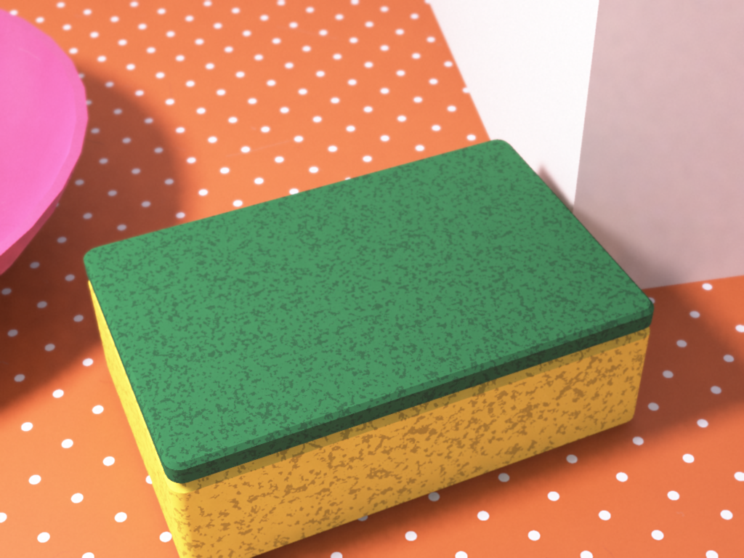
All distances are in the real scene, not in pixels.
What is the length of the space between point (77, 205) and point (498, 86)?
0.128 meters

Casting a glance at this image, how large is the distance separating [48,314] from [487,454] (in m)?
0.125

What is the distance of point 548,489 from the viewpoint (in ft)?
0.900

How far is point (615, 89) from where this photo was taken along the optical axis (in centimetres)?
27.9

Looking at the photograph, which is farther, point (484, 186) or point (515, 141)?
point (515, 141)

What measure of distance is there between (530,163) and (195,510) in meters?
0.145

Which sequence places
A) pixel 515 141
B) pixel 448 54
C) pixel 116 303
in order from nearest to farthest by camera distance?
pixel 116 303, pixel 515 141, pixel 448 54

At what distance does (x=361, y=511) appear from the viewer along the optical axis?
265mm

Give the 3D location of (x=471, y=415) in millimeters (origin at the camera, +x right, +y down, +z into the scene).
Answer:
(21, 29, 260)

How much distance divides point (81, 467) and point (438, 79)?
0.612 ft

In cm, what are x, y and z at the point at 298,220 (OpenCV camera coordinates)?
(-1.7, -1.4, 28.8)

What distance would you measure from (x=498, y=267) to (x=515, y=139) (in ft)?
0.269

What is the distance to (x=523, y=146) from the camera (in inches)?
13.36

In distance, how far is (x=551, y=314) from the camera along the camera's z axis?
0.263 m

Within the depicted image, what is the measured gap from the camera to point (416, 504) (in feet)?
0.891

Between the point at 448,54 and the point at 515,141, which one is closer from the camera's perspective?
the point at 515,141

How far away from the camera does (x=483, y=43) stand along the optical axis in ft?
1.212

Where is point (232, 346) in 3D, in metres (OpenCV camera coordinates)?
(-0.030, 0.014, 0.257)

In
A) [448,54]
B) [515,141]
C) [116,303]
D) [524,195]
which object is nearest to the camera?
[116,303]

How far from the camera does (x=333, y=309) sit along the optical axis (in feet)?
0.869

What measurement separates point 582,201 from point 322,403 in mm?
94

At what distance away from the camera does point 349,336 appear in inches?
10.19
